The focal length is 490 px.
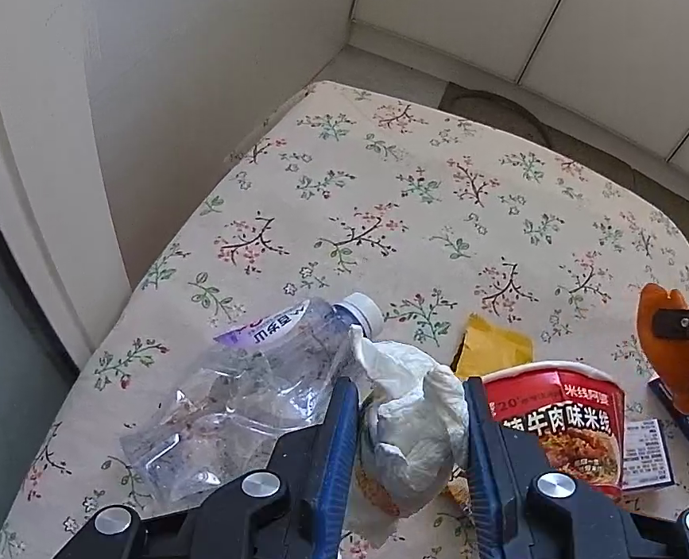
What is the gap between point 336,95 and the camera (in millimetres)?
490

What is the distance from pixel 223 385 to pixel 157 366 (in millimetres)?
58

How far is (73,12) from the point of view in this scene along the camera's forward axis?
173mm

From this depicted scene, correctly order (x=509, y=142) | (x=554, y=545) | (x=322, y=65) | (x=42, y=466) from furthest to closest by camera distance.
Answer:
1. (x=322, y=65)
2. (x=509, y=142)
3. (x=42, y=466)
4. (x=554, y=545)

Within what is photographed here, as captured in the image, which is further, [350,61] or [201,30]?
[350,61]

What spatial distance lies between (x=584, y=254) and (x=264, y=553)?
425 millimetres

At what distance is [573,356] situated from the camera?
14.16 inches

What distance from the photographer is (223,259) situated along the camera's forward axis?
13.76 inches

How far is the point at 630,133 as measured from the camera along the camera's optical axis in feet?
3.038

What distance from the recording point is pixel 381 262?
14.66 inches

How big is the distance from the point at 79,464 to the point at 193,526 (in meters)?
0.228

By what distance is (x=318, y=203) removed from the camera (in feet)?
1.306

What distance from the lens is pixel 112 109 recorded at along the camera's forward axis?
407mm

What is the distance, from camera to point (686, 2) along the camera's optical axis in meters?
0.656

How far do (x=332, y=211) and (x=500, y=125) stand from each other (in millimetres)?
736

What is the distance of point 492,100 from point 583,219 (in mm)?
683

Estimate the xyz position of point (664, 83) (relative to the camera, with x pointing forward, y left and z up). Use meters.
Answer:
(0.803, -0.654, 0.414)

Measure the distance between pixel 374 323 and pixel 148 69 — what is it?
13.54 inches

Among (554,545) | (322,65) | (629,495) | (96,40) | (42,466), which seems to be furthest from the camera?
(322,65)

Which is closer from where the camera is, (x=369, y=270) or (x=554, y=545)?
(x=554, y=545)

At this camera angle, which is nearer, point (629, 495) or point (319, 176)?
point (629, 495)

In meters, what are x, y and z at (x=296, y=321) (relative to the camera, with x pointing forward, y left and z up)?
(0.283, 0.028, -0.024)

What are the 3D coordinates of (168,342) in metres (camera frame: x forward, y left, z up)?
(0.304, 0.115, -0.041)
